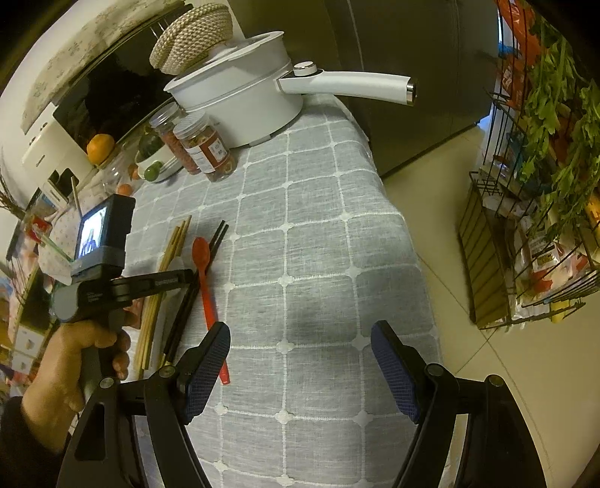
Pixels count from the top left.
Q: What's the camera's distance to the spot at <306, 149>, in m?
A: 0.326 meters
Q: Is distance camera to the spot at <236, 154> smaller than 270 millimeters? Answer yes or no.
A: no
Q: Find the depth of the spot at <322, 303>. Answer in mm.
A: 220 millimeters
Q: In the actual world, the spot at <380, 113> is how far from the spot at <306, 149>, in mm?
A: 282 millimeters
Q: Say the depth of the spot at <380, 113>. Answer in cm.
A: 44.5 centimeters
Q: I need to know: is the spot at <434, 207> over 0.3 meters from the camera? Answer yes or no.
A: yes
